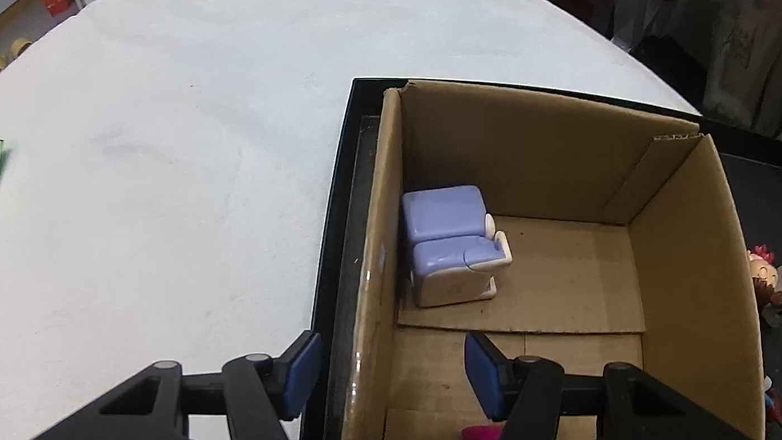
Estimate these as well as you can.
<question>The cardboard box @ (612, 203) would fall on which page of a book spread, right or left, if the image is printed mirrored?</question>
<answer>left</answer>
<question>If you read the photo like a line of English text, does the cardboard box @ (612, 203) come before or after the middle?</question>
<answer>after</answer>
